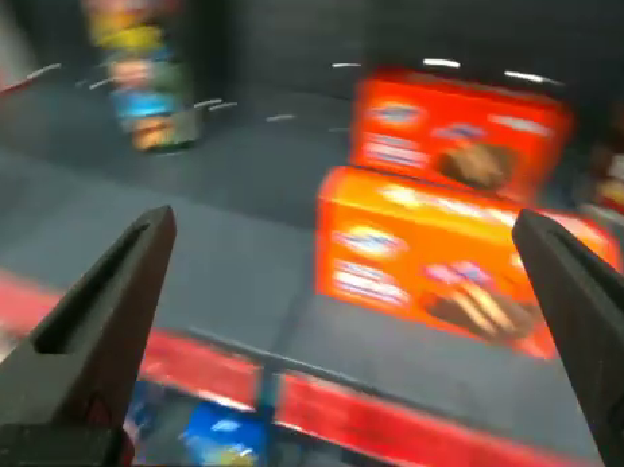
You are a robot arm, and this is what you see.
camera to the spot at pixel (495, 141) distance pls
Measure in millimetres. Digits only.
313
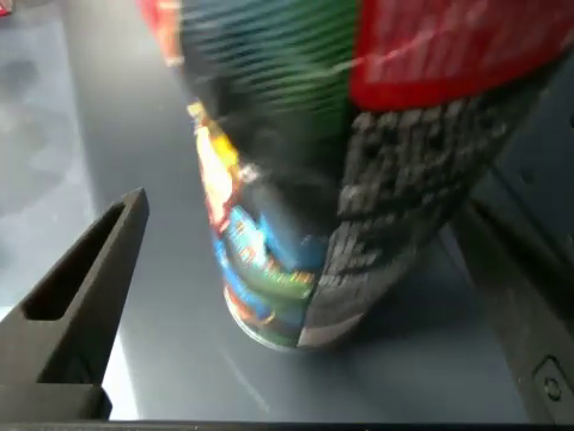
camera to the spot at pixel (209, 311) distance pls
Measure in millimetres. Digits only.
199
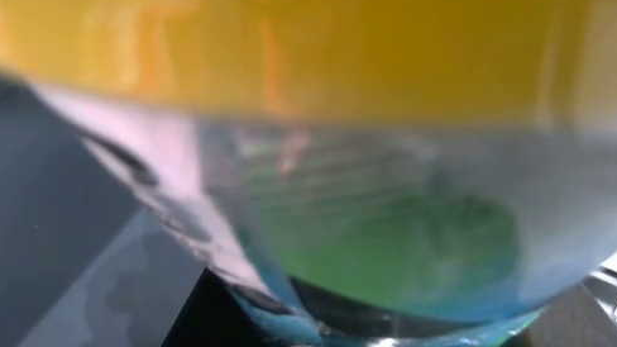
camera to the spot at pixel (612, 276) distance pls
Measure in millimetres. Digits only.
339
